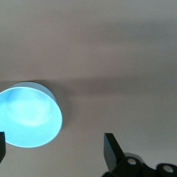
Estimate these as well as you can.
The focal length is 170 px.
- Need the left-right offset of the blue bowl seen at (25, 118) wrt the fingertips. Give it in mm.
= left by 68
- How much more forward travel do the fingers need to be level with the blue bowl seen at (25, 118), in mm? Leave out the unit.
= 154
